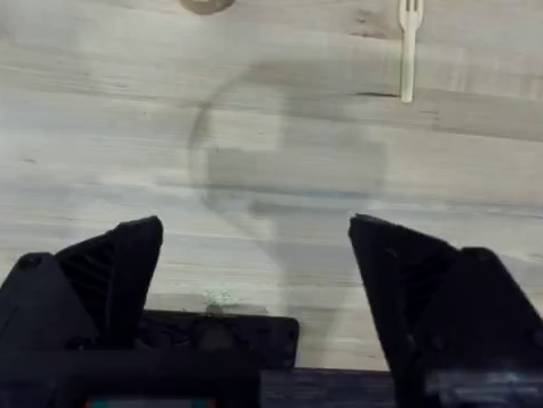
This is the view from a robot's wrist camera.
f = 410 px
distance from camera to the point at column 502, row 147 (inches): 19.4
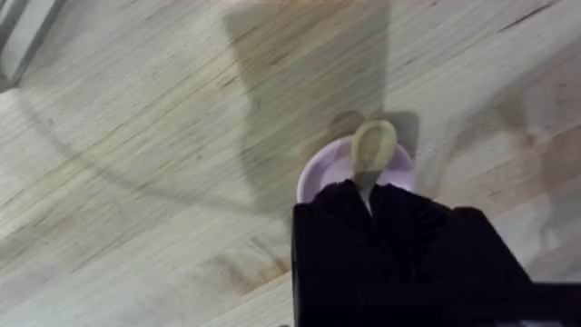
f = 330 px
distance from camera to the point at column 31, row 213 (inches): 8.1
